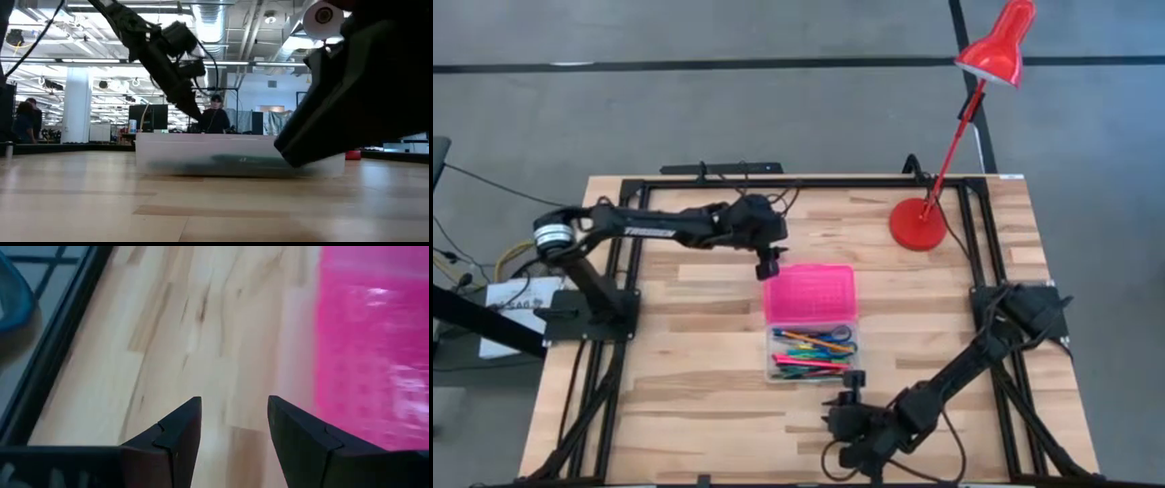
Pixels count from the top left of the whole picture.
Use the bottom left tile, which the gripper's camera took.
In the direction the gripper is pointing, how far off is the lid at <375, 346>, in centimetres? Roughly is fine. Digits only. 9
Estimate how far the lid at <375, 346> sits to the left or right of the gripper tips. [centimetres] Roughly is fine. right by 13
